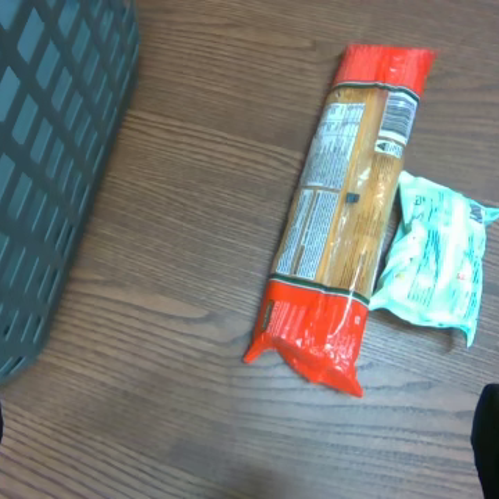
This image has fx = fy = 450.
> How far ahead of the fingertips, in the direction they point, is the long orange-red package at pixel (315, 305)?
20.7 centimeters.
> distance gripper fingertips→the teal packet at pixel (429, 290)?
28.2 centimeters.
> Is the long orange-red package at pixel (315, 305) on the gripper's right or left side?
Right.
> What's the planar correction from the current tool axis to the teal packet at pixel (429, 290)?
14.8 centimeters right, 10.1 centimeters down.
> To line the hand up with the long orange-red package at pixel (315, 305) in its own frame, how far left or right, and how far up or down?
6.3 centimeters right, 10.9 centimeters down.
